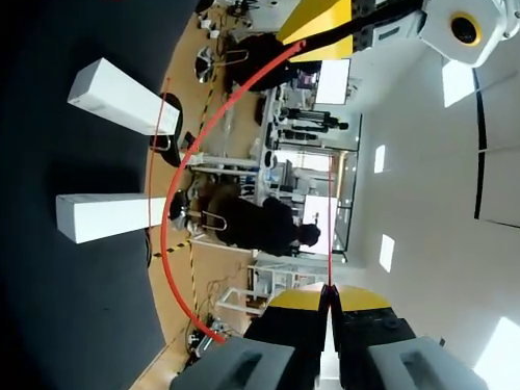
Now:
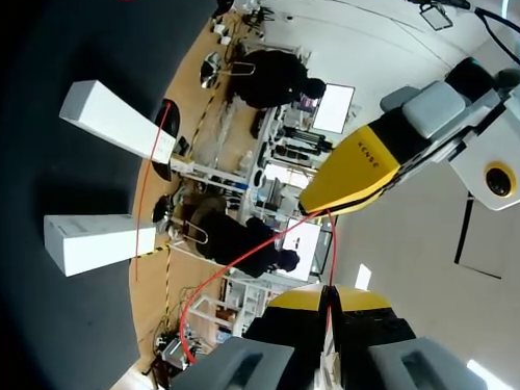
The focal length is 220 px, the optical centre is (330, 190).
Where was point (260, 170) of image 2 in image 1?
[269, 150]
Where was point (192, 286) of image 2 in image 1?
[219, 279]
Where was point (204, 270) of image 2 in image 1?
[229, 264]
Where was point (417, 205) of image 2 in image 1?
[430, 166]
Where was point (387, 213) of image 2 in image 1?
[402, 180]
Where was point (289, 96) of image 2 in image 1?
[287, 74]
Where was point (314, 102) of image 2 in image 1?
[313, 78]
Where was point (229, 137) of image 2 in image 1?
[234, 128]
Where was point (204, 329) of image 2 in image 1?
[236, 320]
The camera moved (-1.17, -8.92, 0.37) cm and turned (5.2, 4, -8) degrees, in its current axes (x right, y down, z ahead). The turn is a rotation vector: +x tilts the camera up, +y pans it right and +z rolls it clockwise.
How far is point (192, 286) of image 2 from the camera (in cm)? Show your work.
Same point in image 1: (219, 279)
Lens distortion: too large to triangulate
Estimated depth ≈ 240.7 cm
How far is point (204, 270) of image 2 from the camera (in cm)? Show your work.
Same point in image 1: (229, 264)
Lens distortion: too large to triangulate
Estimated depth ≈ 280.6 cm
